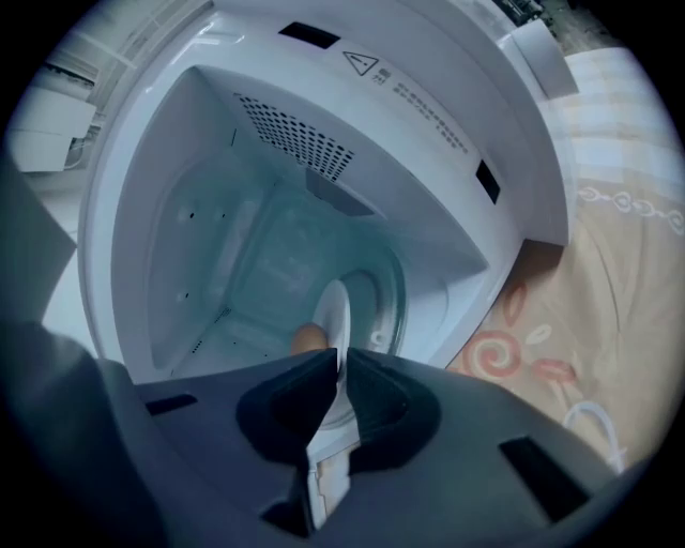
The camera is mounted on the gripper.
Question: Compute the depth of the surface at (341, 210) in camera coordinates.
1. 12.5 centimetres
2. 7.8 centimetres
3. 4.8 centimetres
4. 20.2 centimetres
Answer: 4

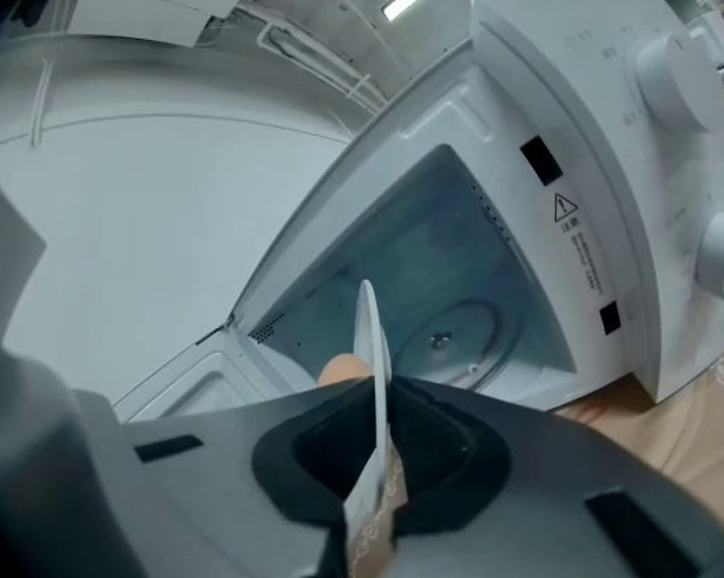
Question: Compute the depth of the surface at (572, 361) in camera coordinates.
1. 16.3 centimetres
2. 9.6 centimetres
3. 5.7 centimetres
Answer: 2

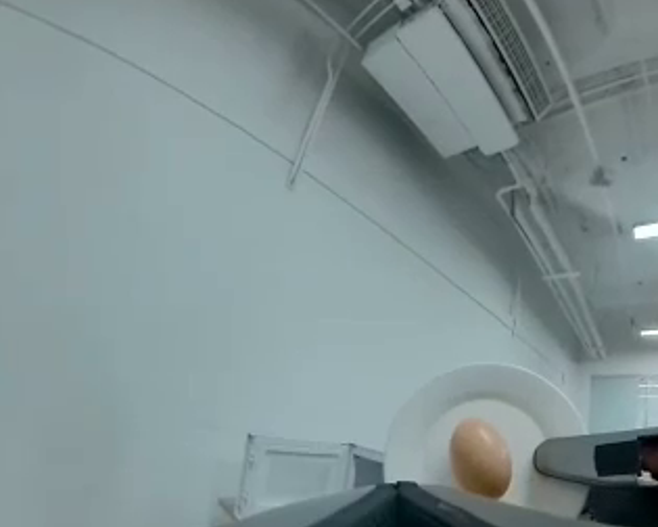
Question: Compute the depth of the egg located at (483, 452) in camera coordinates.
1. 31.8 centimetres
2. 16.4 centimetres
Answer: 2

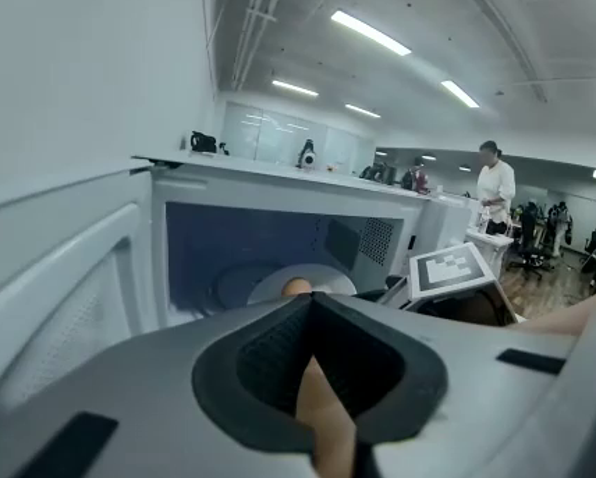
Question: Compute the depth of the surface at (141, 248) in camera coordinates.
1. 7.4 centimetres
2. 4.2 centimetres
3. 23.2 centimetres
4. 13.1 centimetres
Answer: 4

